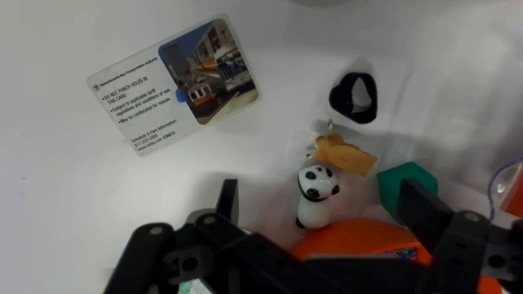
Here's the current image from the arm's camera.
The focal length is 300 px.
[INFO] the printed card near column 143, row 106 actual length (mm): 85
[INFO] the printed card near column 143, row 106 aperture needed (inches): 2
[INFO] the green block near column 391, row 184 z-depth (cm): 21
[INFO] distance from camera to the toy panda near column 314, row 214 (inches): 8
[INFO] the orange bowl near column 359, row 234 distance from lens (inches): 8
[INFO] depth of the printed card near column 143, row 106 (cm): 18
